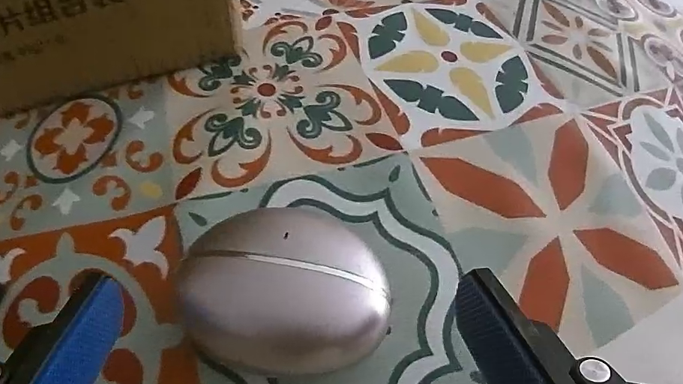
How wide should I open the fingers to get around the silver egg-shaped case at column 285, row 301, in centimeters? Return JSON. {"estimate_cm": 5.9}
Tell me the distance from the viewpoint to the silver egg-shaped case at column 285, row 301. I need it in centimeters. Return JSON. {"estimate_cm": 11.6}
